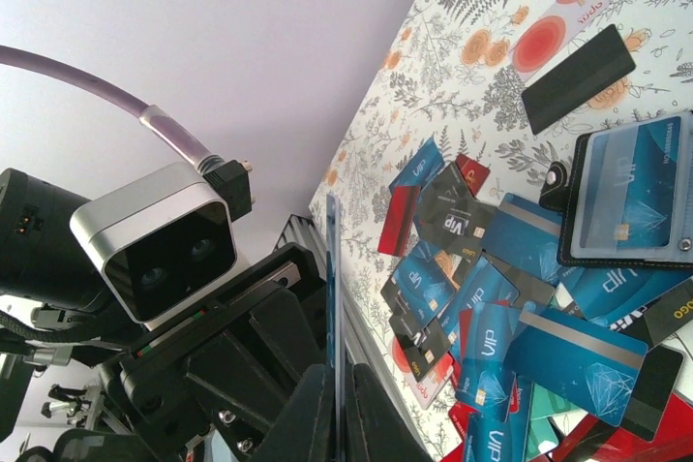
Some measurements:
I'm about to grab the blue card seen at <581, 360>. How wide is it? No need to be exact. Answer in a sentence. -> The blue card seen at <581, 360> is approximately 53 millimeters in width.
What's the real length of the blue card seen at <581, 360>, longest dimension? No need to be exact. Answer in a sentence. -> The estimate for the length of the blue card seen at <581, 360> is 83 millimeters.
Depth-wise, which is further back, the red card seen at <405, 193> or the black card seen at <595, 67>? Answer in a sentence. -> Between the red card seen at <405, 193> and the black card seen at <595, 67>, the greater distance from the camera belongs to the red card.
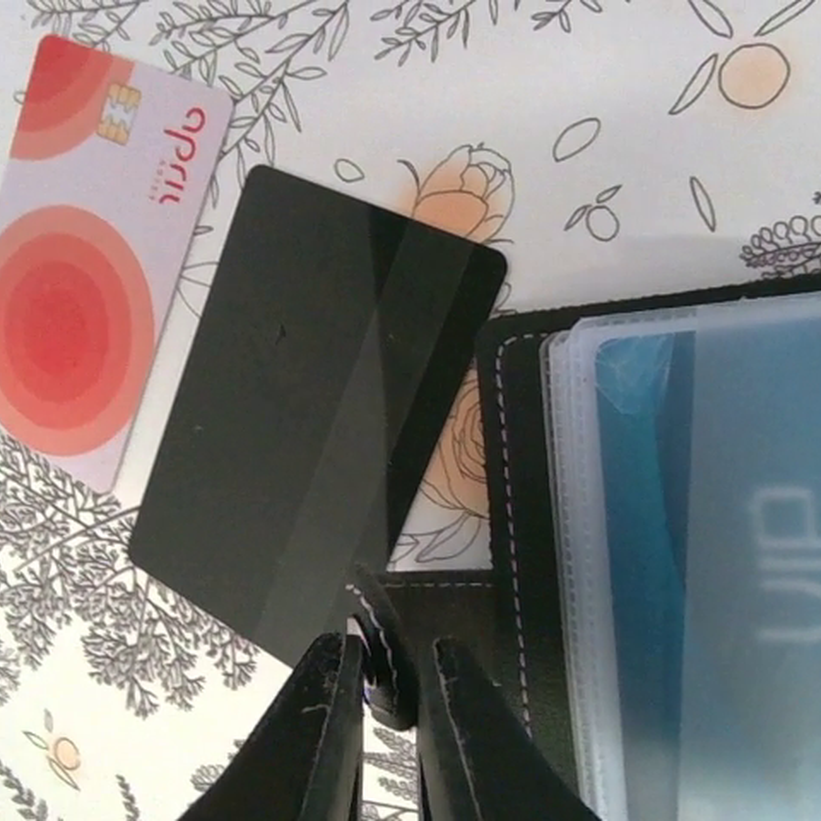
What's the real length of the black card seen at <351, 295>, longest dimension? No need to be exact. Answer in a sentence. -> The estimate for the length of the black card seen at <351, 295> is 85 millimeters.
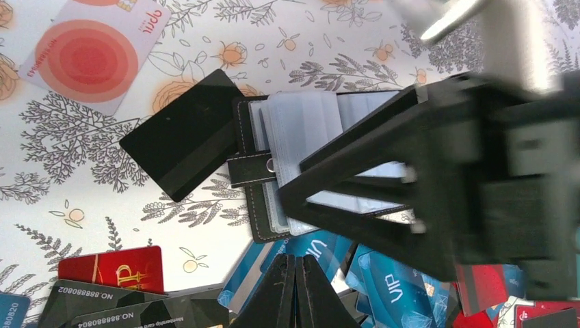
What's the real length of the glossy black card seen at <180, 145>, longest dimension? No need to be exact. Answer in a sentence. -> The estimate for the length of the glossy black card seen at <180, 145> is 84 millimeters.
